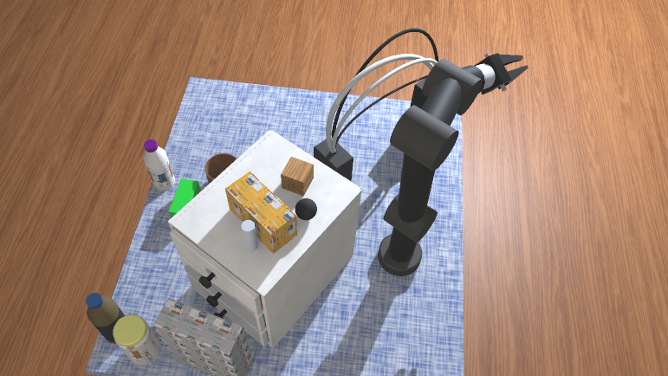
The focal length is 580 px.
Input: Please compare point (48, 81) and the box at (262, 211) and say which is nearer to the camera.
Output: box at (262, 211)
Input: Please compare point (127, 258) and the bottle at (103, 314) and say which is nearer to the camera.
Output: bottle at (103, 314)
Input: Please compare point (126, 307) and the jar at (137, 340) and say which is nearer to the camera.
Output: jar at (137, 340)
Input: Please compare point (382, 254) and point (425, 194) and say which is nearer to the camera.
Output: point (425, 194)
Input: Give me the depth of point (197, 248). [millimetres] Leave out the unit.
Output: 1096
